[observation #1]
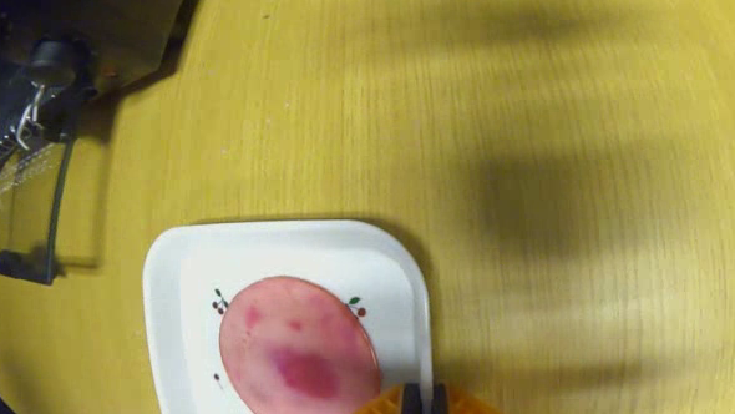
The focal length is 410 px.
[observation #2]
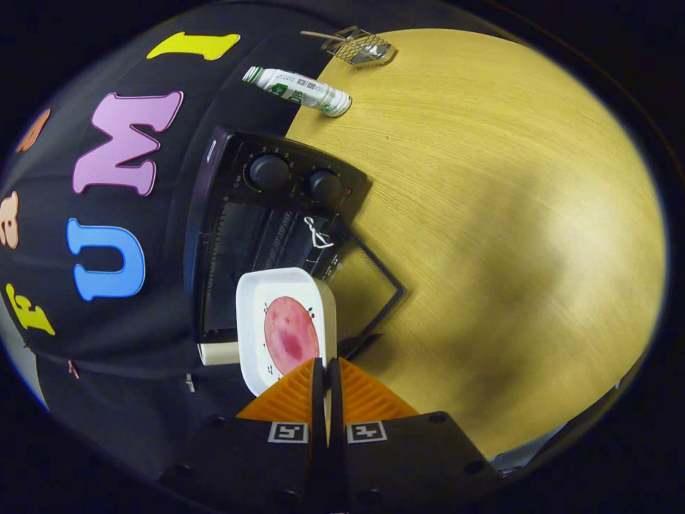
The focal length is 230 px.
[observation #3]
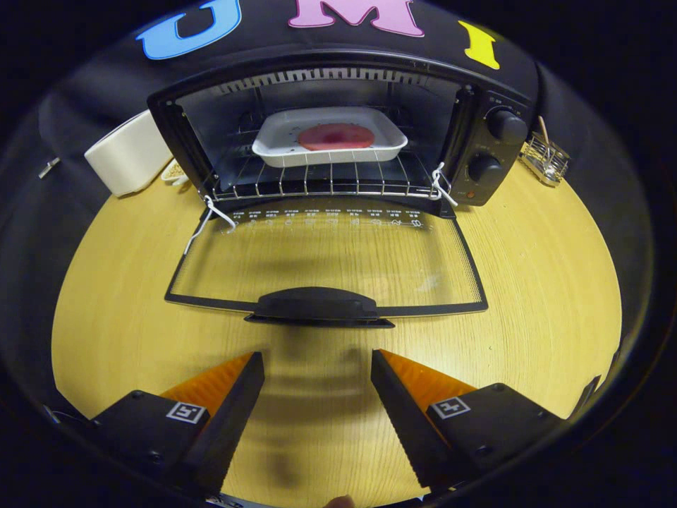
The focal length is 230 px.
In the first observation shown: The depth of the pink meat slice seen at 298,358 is 0.163 m.
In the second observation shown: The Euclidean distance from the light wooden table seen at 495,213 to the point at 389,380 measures 0.255 m.
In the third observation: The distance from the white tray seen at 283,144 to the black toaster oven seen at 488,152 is 0.198 m.
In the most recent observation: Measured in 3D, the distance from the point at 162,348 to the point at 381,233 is 0.280 m.
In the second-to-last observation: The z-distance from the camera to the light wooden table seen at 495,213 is 0.180 m.
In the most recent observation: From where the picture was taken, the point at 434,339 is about 0.182 m away.
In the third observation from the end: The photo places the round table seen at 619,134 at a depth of 0.129 m.
